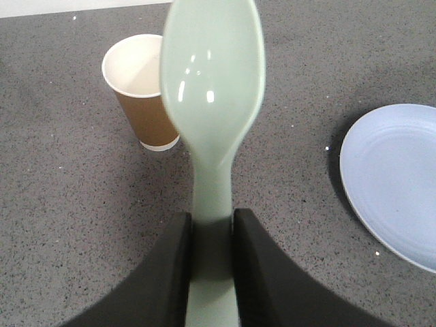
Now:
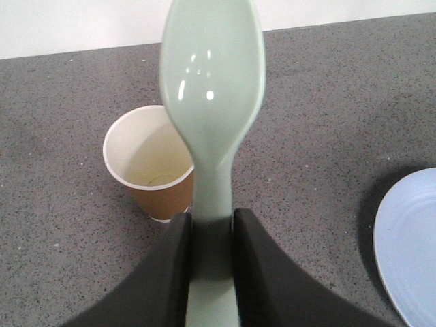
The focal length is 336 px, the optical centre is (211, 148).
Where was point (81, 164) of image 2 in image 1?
[83, 103]
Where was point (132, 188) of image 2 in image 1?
[127, 98]
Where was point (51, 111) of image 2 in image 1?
[56, 60]
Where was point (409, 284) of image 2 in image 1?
[370, 198]
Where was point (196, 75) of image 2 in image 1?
moved
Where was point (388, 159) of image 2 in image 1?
[359, 101]
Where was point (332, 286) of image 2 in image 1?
[303, 202]
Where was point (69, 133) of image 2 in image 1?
[72, 79]
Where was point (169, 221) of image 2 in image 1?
[161, 149]
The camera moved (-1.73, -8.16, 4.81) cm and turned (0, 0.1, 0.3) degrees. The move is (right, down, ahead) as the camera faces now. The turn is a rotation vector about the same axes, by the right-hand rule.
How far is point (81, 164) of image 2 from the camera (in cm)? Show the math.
Match in image 1: (83, 103)
Lens distortion: small
Corrected for the turn = (83, 103) rotated by (0, -0.1, -0.3) degrees = (82, 104)
Shift in y = 104 - 164 = -60 px
Pixels from centre = 104 - 148 = -44 px
Depth = (focal length * move down - pixels from centre * move ahead) / shift = (336 * (-8.16) - (-44) * 4.81) / (-60) = (-2741.76 - (-211.64)) / (-60) = -2530.12 / (-60) = 42.2 cm
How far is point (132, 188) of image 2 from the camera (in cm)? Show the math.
Match in image 1: (127, 98)
Lens distortion: small
Corrected for the turn = (127, 98) rotated by (0, -0.1, -0.3) degrees = (126, 98)
Shift in y = 98 - 188 = -90 px
Pixels from centre = 98 - 148 = -50 px
Depth = (focal length * move down - pixels from centre * move ahead) / shift = (336 * (-8.16) - (-50) * 4.81) / (-90) = (-2741.76 - (-240.5)) / (-90) = -2501.26 / (-90) = 27.8 cm
